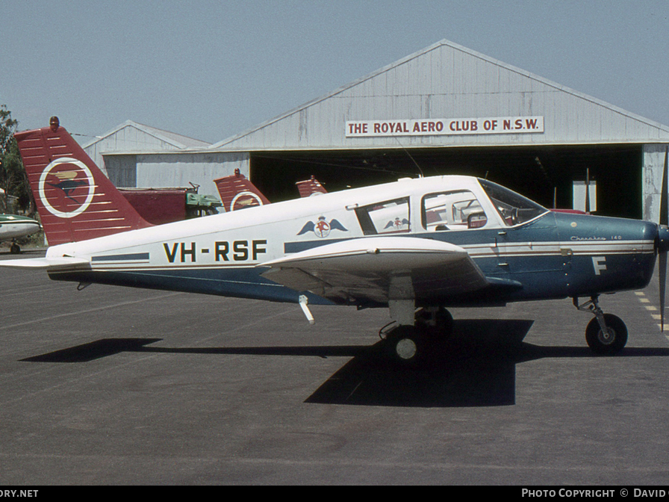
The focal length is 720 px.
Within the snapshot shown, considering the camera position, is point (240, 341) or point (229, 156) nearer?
point (240, 341)

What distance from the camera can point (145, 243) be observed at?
30.2 ft

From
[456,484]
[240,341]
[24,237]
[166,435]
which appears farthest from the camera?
[24,237]

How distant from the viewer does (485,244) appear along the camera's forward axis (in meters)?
8.35

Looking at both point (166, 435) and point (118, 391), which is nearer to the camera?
point (166, 435)

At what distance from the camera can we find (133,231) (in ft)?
31.3

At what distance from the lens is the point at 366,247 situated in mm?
6271

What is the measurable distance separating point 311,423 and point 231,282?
134 inches

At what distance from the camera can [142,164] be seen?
4395 centimetres

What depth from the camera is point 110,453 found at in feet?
16.9

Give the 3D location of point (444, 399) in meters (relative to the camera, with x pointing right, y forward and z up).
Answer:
(1.02, 6.65, -1.37)

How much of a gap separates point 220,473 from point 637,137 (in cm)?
3820

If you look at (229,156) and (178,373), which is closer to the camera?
(178,373)

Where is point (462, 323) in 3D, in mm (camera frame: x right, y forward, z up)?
(2016, 11337, -1134)

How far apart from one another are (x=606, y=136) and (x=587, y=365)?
32929mm

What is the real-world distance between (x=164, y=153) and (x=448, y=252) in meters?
39.4

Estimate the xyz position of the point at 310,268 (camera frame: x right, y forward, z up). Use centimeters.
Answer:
(-22, 671, -16)

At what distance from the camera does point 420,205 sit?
8.43 m

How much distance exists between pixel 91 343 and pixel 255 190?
561 inches

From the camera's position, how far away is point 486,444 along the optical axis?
5.24 meters

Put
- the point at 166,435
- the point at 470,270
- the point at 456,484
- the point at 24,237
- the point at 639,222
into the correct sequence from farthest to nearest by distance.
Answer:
1. the point at 24,237
2. the point at 639,222
3. the point at 470,270
4. the point at 166,435
5. the point at 456,484

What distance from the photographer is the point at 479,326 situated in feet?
35.7

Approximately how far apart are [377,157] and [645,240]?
115 feet
